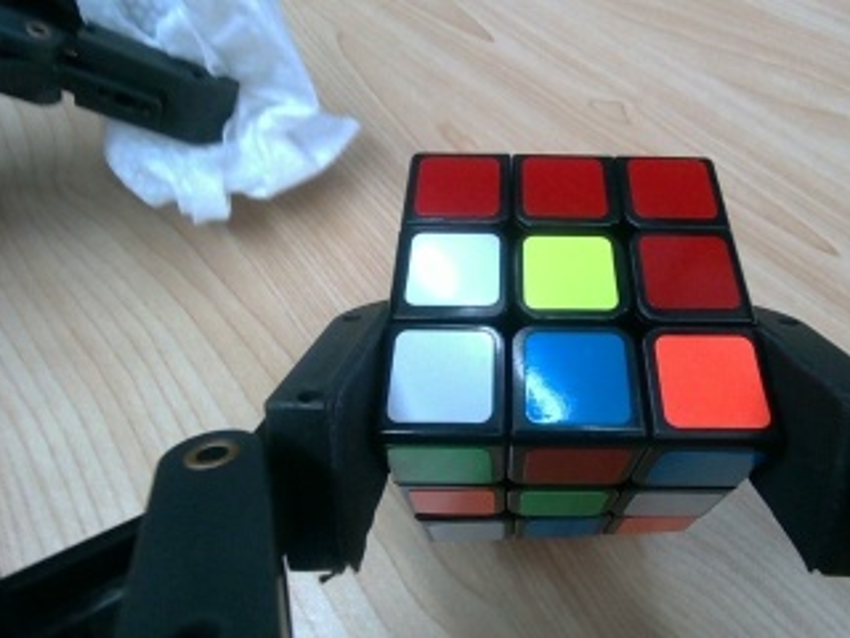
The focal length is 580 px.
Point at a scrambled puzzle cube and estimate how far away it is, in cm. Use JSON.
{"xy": [577, 424], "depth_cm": 7.0}
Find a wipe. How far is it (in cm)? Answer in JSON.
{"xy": [224, 33], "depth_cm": 16.2}
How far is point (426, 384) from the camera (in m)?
0.072
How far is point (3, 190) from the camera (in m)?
0.229
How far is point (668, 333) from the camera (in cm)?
7.7
